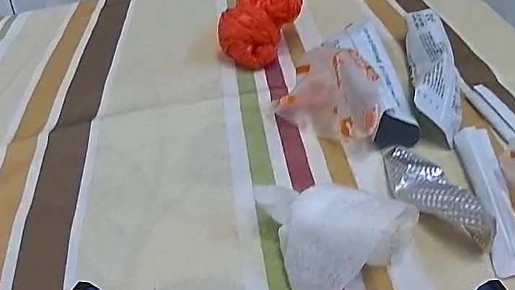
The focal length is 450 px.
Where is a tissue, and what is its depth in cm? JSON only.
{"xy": [334, 229], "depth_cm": 17.1}
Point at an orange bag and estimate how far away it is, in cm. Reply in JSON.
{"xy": [246, 28], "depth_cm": 29.2}
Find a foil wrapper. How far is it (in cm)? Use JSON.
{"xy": [418, 180], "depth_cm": 21.2}
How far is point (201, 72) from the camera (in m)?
0.31
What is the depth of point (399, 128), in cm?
23.9
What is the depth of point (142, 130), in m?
0.26
